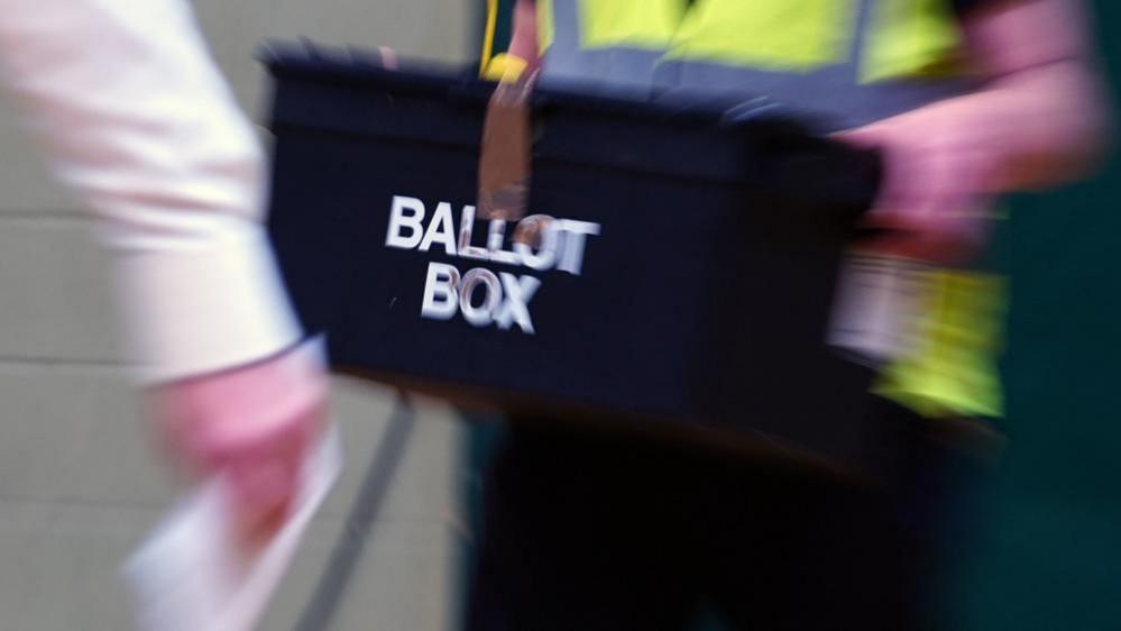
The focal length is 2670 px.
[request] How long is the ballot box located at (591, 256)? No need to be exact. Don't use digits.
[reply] Forty-five centimetres.
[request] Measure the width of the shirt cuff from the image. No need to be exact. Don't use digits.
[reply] Ten centimetres.
